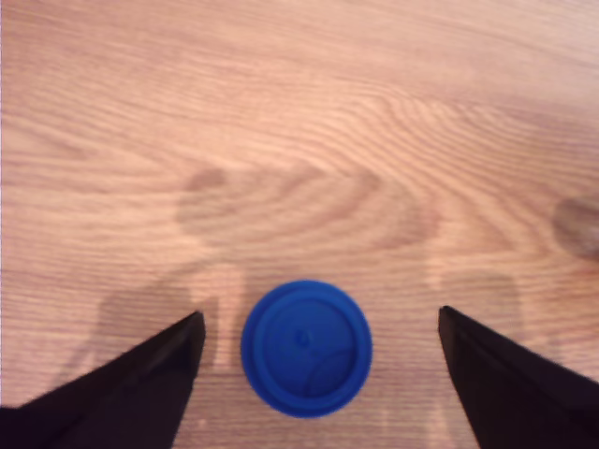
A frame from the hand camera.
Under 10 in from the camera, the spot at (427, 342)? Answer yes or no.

yes

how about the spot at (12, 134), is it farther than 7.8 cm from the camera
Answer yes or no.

yes

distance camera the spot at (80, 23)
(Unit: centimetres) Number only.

16.5

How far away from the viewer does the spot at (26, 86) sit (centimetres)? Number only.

15.6

